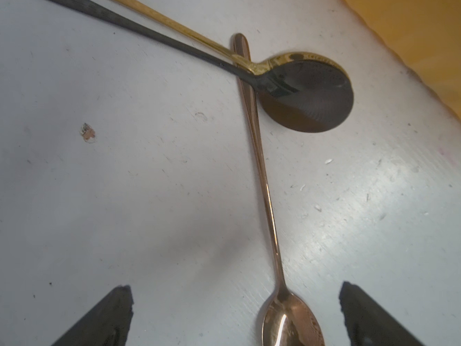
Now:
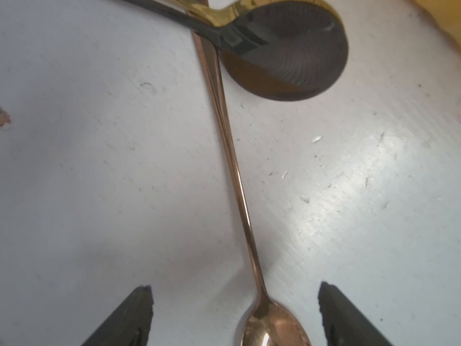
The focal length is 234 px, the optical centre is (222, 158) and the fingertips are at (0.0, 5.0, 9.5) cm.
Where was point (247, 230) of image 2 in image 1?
[271, 230]
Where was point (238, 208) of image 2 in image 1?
[265, 212]
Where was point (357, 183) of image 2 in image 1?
[360, 197]
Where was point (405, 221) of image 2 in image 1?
[398, 230]
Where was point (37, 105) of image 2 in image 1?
[116, 125]
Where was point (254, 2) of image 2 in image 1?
[285, 59]
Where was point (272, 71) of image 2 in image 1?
[298, 110]
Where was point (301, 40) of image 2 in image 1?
[321, 91]
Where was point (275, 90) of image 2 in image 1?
[298, 123]
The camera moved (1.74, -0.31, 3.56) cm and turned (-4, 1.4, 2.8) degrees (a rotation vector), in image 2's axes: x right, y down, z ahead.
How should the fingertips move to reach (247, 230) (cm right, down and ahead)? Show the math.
Match in image 1: (271, 230)
Lens distortion: small
With the camera's turn undone = (271, 230) rotated by (4, -1.4, -2.8) degrees = (267, 210)
Disparity in x = 267 − 247 = 20 px
Pixels from centre = 267 − 222 = 45 px
Depth = (focal length × move right − pixels from centre × move ahead) ÷ disparity = (234 × 1.74 − 45 × 3.56) ÷ 20 = (407.16 − 160.2) ÷ 20 = 246.96 ÷ 20 = 12.3 cm
Right of the camera ≈ 1.3 cm
Down from the camera ≈ 3.5 cm
From the fingertips = (right, down, depth) − fingertips = (1.3, 3.5, 12.3) − (0.0, 5.0, 9.5) = (1.3, -1.5, 2.8) cm
Would the fingertips close on that exact spot? no
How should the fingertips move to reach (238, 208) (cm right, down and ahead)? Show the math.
Match in image 1: (265, 212)
Lens distortion: small
With the camera's turn undone = (265, 212) rotated by (4, -1.4, -2.8) degrees = (261, 193)
Disparity in x = 261 − 238 = 23 px
Pixels from centre = 261 − 222 = 39 px
Depth = (focal length × move right − pixels from centre × move ahead) ÷ disparity = (234 × 1.74 − 39 × 3.56) ÷ 23 = (407.16 − 138.84) ÷ 23 = 268.32 ÷ 23 = 11.7 cm
Right of the camera ≈ 0.8 cm
Down from the camera ≈ 2.3 cm
From the fingertips = (right, down, depth) − fingertips = (0.8, 2.3, 11.7) − (0.0, 5.0, 9.5) = (0.8, -2.7, 2.2) cm
Would the fingertips close on that exact spot? no
